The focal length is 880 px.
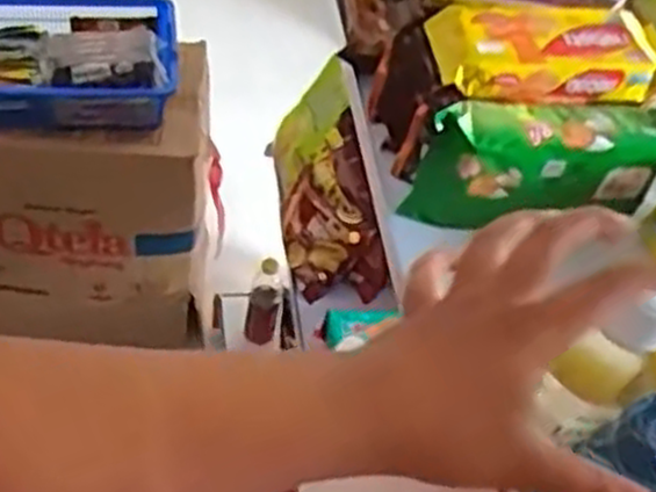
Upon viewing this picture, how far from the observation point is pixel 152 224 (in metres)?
1.425

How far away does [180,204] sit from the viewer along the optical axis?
4.602 feet

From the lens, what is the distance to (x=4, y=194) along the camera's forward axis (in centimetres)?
138.0

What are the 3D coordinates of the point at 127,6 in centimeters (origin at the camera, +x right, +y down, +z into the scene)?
(-33.8, -40.1, 146.1)

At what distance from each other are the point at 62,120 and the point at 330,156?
1.495 ft

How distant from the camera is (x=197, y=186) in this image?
4.627 feet

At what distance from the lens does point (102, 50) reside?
1.288 m

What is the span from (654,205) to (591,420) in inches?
15.15

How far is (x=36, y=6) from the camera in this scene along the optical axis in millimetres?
1437

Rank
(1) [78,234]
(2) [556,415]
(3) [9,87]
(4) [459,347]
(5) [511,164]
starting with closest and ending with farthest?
(4) [459,347] < (2) [556,415] < (5) [511,164] < (3) [9,87] < (1) [78,234]

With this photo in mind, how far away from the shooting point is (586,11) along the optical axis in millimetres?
801

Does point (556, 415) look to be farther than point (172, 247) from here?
No

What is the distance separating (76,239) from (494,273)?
3.698ft

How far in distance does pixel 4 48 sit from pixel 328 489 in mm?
1065

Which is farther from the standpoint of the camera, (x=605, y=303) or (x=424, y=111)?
(x=424, y=111)

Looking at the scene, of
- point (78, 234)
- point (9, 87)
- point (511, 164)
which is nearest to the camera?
point (511, 164)

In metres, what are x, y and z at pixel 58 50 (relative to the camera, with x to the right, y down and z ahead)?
(-0.402, -0.292, 1.283)

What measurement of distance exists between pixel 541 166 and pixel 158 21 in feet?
2.773

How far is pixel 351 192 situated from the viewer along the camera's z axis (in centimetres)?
109.7

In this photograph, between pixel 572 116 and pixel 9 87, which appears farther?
pixel 9 87

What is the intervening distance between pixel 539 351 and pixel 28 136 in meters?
1.118

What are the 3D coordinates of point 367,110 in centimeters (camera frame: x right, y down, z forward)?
(3.2, -12.3, 83.1)

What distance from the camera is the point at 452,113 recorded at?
690 millimetres
